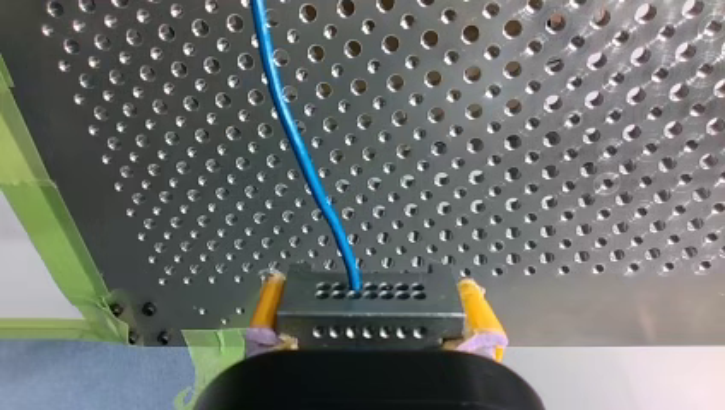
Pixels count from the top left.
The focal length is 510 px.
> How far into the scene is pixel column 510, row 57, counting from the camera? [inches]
10.3 in
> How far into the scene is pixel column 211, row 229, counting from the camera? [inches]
13.8 in
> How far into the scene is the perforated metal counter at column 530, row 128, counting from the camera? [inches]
11.0 in
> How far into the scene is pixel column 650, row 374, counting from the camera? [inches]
16.3 in
